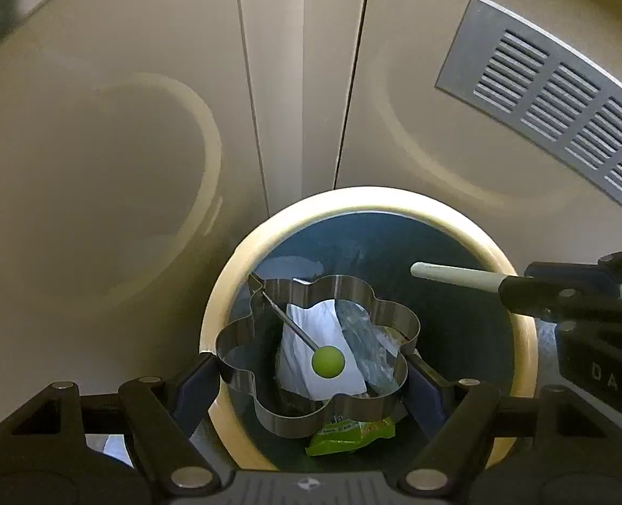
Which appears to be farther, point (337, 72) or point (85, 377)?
point (337, 72)

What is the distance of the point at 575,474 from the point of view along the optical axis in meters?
0.051

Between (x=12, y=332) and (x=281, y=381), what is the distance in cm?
34.7

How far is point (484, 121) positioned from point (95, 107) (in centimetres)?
24.9

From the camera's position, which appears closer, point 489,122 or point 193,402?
point 193,402

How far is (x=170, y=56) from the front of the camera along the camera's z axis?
0.167 metres

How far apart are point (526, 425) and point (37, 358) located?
0.724ft

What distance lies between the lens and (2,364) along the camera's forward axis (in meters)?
0.147

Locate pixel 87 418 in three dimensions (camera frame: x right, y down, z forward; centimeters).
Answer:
(-5.6, 4.1, 8.2)

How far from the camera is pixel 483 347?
377 mm

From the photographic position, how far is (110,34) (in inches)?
4.98

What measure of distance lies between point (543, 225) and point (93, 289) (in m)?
0.354

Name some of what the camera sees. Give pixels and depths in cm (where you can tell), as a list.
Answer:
- green wrapper (351, 435): 42.0 cm
- flower-shaped metal mould (318, 352)
- round bin (522, 336): 31.4 cm

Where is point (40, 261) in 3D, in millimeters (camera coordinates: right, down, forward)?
(-122, 3, 151)

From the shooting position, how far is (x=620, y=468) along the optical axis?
0.158 ft

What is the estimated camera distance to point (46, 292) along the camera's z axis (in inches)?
6.45

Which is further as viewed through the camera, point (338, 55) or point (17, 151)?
point (338, 55)

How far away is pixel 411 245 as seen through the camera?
40.4cm
